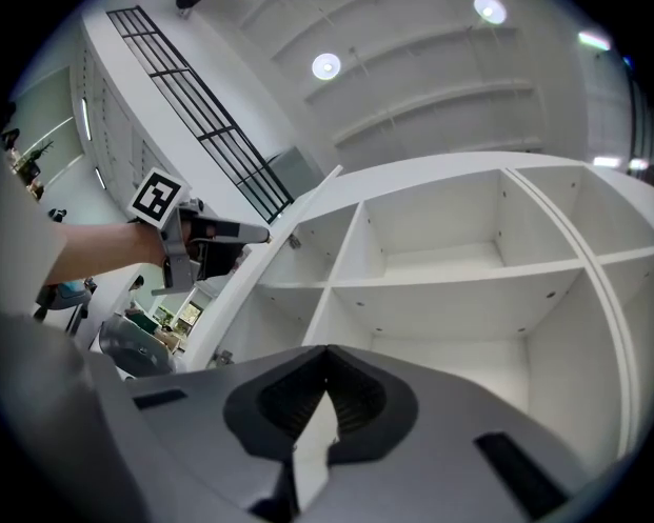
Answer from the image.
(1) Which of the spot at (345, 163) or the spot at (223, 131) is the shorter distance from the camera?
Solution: Depth-wise, of the spot at (345, 163) and the spot at (223, 131), the nearer is the spot at (223, 131).
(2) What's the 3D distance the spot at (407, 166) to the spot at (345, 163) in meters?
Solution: The real-world distance between the spot at (407, 166) and the spot at (345, 163) is approximately 3.23 metres.
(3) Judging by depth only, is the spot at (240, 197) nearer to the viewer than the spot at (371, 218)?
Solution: no
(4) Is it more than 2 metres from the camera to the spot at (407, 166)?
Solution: no
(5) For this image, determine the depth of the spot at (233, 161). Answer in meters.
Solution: Measured from the camera, the spot at (233, 161) is 1.88 metres away.
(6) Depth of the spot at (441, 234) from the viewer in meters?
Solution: Relative to the camera, the spot at (441, 234) sits at a depth of 0.43 metres.
